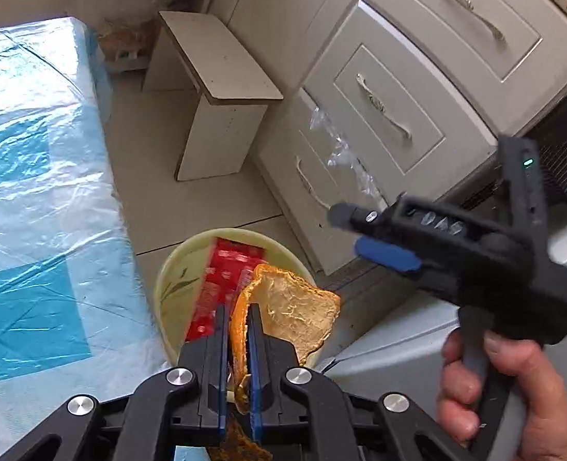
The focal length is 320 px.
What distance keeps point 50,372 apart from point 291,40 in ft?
2.197

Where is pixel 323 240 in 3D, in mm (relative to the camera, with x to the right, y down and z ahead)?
(83, 19, 655)

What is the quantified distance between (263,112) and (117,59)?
1.487 feet

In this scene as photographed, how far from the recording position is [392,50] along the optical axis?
0.424 meters

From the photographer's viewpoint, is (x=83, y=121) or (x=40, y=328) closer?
(x=40, y=328)

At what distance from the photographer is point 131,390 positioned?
12.0 centimetres

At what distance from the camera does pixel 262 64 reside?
2.153 feet

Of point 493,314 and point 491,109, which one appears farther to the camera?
point 491,109

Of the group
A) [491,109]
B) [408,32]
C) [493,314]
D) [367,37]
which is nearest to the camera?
[493,314]

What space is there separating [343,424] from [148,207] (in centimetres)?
65.2

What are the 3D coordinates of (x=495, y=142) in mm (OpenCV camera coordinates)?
(296, -117, 353)

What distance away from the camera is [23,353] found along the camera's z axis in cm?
10.2

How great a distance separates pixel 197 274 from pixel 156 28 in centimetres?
70.9

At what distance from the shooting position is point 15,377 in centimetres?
9.5

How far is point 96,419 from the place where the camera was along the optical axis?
0.054 m

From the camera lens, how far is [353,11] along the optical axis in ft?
1.473

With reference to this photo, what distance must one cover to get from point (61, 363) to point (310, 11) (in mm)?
654

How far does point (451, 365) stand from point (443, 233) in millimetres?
81

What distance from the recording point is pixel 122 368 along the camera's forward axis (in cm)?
12.4

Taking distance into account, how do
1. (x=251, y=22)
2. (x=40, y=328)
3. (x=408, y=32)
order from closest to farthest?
(x=40, y=328)
(x=408, y=32)
(x=251, y=22)

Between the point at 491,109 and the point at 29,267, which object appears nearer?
the point at 29,267

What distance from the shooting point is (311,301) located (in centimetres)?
15.2

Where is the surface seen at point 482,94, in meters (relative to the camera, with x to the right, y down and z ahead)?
(0.281, -0.181, 0.344)
